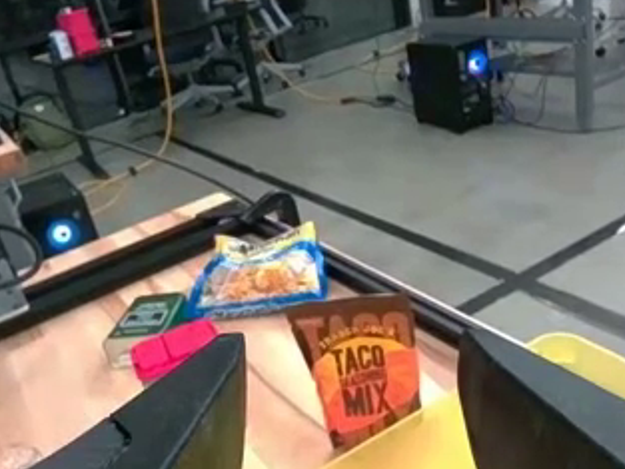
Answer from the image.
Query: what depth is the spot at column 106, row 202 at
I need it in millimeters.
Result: The depth is 3683 mm.
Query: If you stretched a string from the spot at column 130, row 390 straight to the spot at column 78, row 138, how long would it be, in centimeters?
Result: Close to 429 cm.
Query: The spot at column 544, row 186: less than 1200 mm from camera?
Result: No
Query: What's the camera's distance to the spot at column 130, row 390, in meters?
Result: Looks like 0.57 m.
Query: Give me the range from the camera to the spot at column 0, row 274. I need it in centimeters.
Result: That's 80 cm.
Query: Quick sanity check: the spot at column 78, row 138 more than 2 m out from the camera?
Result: Yes
